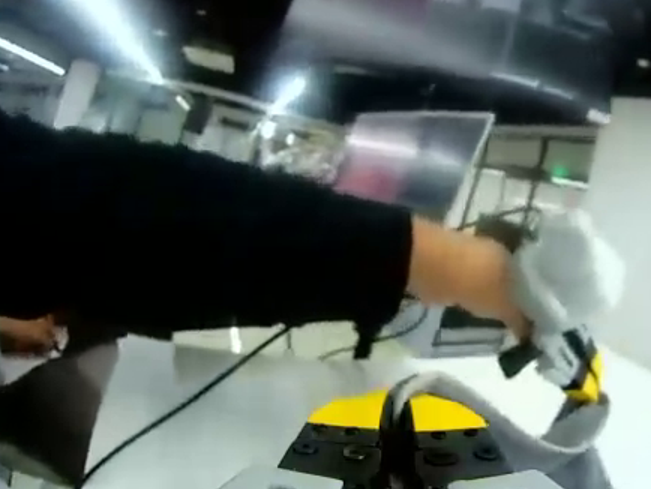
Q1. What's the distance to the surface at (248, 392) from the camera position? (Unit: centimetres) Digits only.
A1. 28.1

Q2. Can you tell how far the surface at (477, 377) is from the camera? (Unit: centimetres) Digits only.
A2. 40.6

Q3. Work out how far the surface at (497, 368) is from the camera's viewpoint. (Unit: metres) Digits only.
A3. 0.444

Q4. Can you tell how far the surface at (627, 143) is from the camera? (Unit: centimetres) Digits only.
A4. 201.0

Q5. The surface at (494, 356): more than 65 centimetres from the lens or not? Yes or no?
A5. no

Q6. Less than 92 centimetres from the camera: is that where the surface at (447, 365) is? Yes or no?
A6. yes

